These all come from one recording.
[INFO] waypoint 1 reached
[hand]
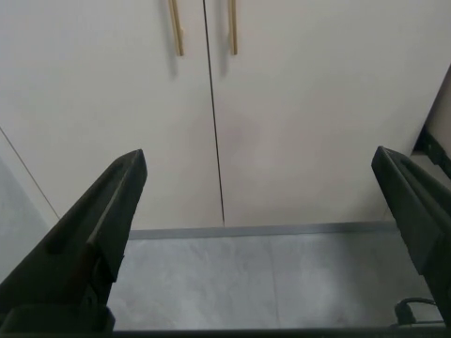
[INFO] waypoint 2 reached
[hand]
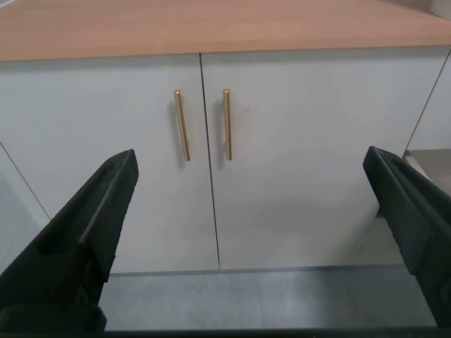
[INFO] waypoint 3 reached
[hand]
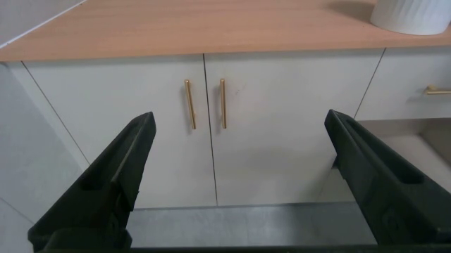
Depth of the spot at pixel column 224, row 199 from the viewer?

Maybe 0.933 meters.

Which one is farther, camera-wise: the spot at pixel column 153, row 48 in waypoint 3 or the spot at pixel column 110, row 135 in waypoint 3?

The spot at pixel column 110, row 135 in waypoint 3 is deeper.

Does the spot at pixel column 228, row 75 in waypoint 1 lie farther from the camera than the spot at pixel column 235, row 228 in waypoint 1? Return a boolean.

false

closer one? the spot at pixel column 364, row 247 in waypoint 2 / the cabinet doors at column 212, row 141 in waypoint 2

Closer: the cabinet doors at column 212, row 141 in waypoint 2

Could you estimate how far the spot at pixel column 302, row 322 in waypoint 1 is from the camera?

Roughly 0.722 meters from the viewpoint.

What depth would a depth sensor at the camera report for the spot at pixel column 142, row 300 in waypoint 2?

Estimated at 0.999 meters.

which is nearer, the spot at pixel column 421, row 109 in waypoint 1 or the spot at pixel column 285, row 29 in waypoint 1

the spot at pixel column 285, row 29 in waypoint 1

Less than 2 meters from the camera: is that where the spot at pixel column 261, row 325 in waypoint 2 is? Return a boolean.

true

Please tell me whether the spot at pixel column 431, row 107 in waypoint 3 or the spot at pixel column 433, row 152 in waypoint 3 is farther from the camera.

Farther: the spot at pixel column 433, row 152 in waypoint 3

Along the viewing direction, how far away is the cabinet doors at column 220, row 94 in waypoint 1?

Close to 0.546 meters.

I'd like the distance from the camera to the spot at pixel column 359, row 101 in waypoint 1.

0.557 meters.

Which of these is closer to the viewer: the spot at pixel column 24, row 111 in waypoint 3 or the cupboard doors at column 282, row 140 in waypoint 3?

The spot at pixel column 24, row 111 in waypoint 3 is the nearer one.

